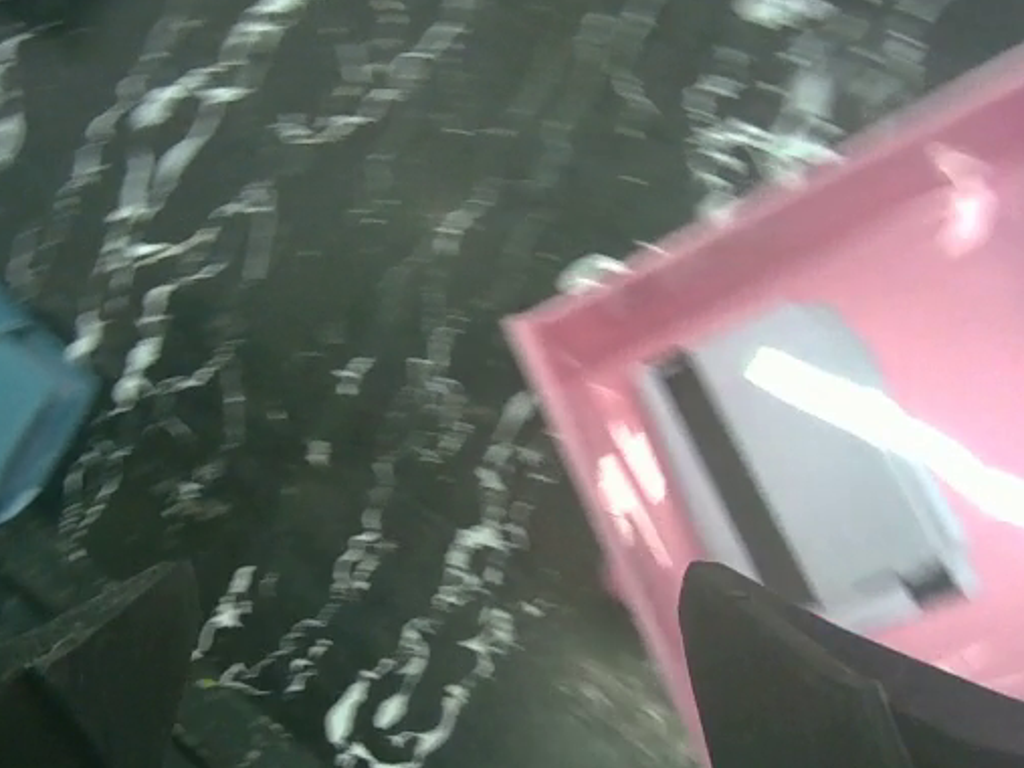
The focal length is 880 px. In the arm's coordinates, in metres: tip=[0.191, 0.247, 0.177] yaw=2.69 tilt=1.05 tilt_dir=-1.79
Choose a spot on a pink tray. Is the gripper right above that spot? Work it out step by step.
Pink tray: at (600, 376)
Spot straight below the gripper: (595, 576)
Gap right in the image: about 0.005 m
Gap up in the image: about 0.067 m
Image right, in the arm's axes = (cos(yaw), sin(yaw)) = (cos(2.69), sin(2.69)) = (-0.900, 0.436)
Image up, in the arm's axes = (-sin(yaw), cos(yaw)) = (-0.436, -0.900)
Move = gap right * image right + gap up * image up = 0.005 * (-0.900, 0.436) + 0.067 * (-0.436, -0.900) = (-0.034, -0.058) m
Target = tip + move = (0.191, 0.247) + (-0.034, -0.058) = (0.157, 0.189) m
Distance to move = sqrt((-0.034)^2 + (-0.058)^2) = 0.067 m
Lined up (within 0.02 m)? 0.067 >= 0.02, so no
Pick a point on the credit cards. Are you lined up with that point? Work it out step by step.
Credit cards: at (823, 477)
Spot straight below the gripper: (595, 576)
Gap right in the image: about 0.073 m
Gap up in the image: about 0.029 m
Image right, in the arm's axes = (cos(yaw), sin(yaw)) = (cos(2.69), sin(2.69)) = (-0.900, 0.436)
Image up, in the arm's axes = (-sin(yaw), cos(yaw)) = (-0.436, -0.900)
Move = gap right * image right + gap up * image up = 0.073 * (-0.900, 0.436) + 0.029 * (-0.436, -0.900) = (-0.078, 0.006) m
Target = tip + move = (0.191, 0.247) + (-0.078, 0.006) = (0.113, 0.253) m
Distance to move = sqrt((-0.078)^2 + 0.006^2) = 0.078 m
Lined up (within 0.02 m)? 0.078 >= 0.02, so no
